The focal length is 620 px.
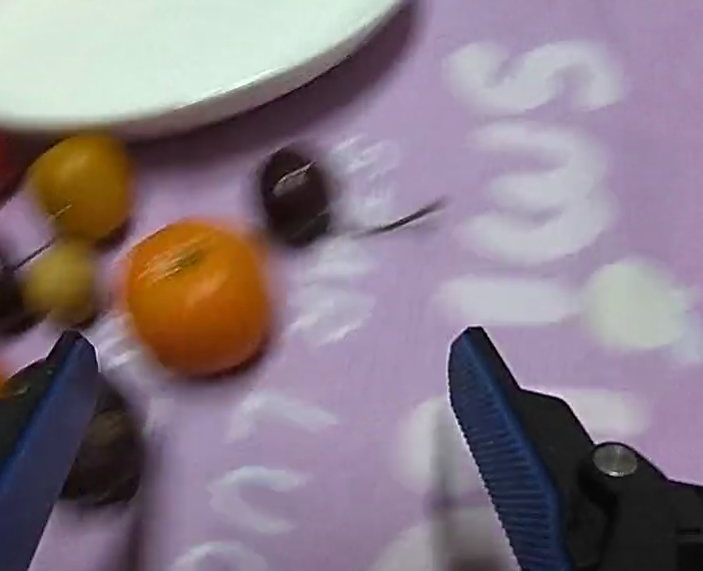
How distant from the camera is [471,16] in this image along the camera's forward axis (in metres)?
0.264

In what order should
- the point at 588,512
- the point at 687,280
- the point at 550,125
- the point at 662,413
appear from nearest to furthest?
the point at 588,512 < the point at 662,413 < the point at 687,280 < the point at 550,125

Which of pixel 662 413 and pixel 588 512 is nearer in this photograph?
pixel 588 512

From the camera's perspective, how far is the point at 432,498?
15.5 cm

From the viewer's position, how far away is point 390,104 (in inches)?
9.27

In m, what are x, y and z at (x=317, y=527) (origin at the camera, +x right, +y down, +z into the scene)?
(-0.007, 0.064, 0.153)

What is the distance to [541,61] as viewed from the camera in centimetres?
24.2

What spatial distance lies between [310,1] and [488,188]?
0.436ft

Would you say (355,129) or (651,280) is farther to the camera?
(355,129)

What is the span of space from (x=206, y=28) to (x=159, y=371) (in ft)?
0.549

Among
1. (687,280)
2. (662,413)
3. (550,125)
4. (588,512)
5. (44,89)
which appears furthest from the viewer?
(44,89)

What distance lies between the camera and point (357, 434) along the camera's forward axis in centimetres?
16.6

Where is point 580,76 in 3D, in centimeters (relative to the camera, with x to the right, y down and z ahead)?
(9.9, -8.4, 23.5)

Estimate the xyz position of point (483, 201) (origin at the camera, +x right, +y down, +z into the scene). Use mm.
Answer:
(46, -28, 206)

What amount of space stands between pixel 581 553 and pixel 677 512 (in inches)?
0.78

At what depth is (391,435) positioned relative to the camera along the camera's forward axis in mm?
166

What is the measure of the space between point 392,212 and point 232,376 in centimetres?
7.7

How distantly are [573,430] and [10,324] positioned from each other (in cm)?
16.6

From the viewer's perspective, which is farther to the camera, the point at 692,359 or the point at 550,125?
the point at 550,125

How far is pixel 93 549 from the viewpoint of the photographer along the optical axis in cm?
14.8

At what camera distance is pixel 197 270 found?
0.520 feet

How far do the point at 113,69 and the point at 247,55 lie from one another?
2.46 inches

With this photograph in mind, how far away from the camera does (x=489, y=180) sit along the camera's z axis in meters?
0.211
